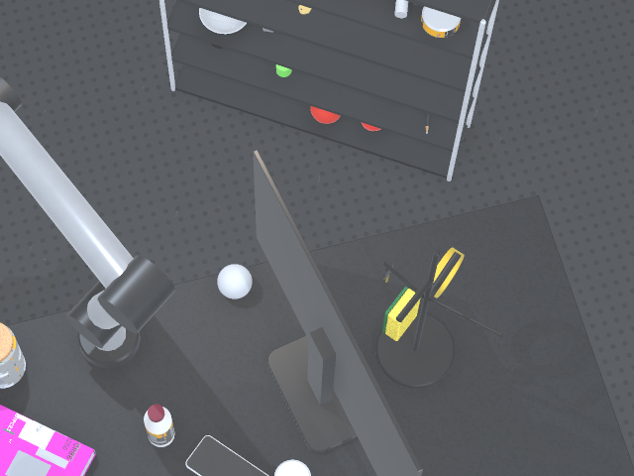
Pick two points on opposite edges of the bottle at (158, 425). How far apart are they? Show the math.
Physical size ≈ 4.8 cm
Edges: (145, 429), (171, 422)
Size in pixels = √((171 − 145)² + (429 − 422)²) = 27 px
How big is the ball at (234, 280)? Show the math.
Physical size ≈ 6.4 cm
Edges: (222, 293), (246, 269)
Size in pixels = √((246 − 222)² + (293 − 269)²) = 34 px
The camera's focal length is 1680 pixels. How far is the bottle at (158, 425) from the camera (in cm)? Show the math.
Depth = focal length × physical size / size in pixels = 1680 × 4.8 / 27 = 298.7 cm
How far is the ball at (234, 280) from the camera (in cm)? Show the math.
Depth = focal length × physical size / size in pixels = 1680 × 6.4 / 34 = 316.2 cm
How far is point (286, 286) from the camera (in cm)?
311.3
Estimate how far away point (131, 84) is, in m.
4.303
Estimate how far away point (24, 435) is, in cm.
309.5
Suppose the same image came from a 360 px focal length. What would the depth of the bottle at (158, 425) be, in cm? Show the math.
Depth = focal length × physical size / size in pixels = 360 × 4.8 / 27 = 64.0 cm
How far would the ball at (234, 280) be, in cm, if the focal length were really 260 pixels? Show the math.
Depth = focal length × physical size / size in pixels = 260 × 6.4 / 34 = 48.9 cm
